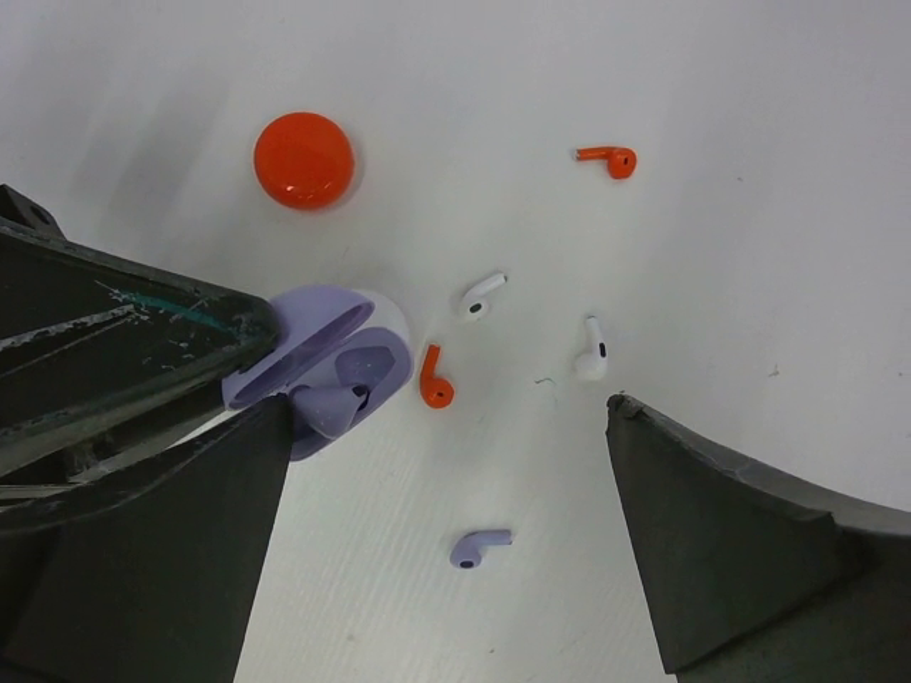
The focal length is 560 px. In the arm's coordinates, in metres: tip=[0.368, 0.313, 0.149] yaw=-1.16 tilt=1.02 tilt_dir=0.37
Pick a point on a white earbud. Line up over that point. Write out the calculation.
White earbud: pixel (473, 306)
Where the gripper would land: (436, 410)
Error right in the image ≈ 0.019 m
Error up in the image ≈ 0.051 m
Image right, in the arm's axes = (cos(yaw), sin(yaw)) = (cos(-1.16), sin(-1.16)) = (0.399, -0.917)
Image up, in the arm's axes = (-sin(yaw), cos(yaw)) = (0.917, 0.399)
Move = error right × image right + error up × image up = 0.019 × (0.399, -0.917) + 0.051 × (0.917, 0.399) = (0.054, 0.003) m
New position = tip + move = (0.368, 0.313) + (0.054, 0.003) = (0.422, 0.316) m
Distance to move = √(0.054² + 0.003²) = 0.054 m
Lined up before the move (within 0.02 m)? 0.054 ≥ 0.02, so no
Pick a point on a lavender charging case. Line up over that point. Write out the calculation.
Lavender charging case: pixel (339, 359)
Where the gripper would land: (436, 410)
Error right in the image ≈ -0.029 m
Error up in the image ≈ 0.013 m
Image right, in the arm's axes = (cos(yaw), sin(yaw)) = (cos(-1.16), sin(-1.16)) = (0.399, -0.917)
Image up, in the arm's axes = (-sin(yaw), cos(yaw)) = (0.917, 0.399)
Move = error right × image right + error up × image up = -0.029 × (0.399, -0.917) + 0.013 × (0.917, 0.399) = (0.000, 0.032) m
New position = tip + move = (0.368, 0.313) + (0.000, 0.032) = (0.368, 0.345) m
Distance to move = √(0.000² + 0.032²) = 0.032 m
Lined up before the move (within 0.02 m)? 0.032 ≥ 0.02, so no
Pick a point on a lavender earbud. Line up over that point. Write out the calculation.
Lavender earbud: pixel (466, 551)
Where the gripper would land: (436, 410)
Error right in the image ≈ 0.015 m
Error up in the image ≈ -0.068 m
Image right, in the arm's axes = (cos(yaw), sin(yaw)) = (cos(-1.16), sin(-1.16)) = (0.399, -0.917)
Image up, in the arm's axes = (-sin(yaw), cos(yaw)) = (0.917, 0.399)
Move = error right × image right + error up × image up = 0.015 × (0.399, -0.917) + (-0.068) × (0.917, 0.399) = (-0.056, -0.041) m
New position = tip + move = (0.368, 0.313) + (-0.056, -0.041) = (0.312, 0.272) m
Distance to move = √((-0.056)² + (-0.041)²) = 0.069 m
Lined up before the move (within 0.02 m)? 0.069 ≥ 0.02, so no
